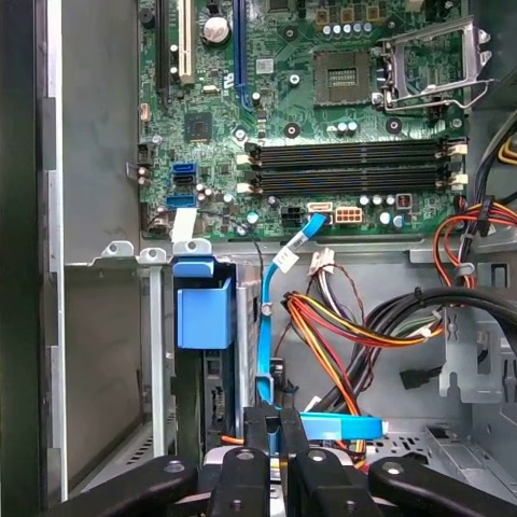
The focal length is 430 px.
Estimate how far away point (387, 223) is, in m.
0.310
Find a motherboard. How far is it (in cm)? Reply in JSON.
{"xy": [277, 121], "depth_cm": 32.7}
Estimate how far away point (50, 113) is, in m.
0.186
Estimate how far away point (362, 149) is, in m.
0.313
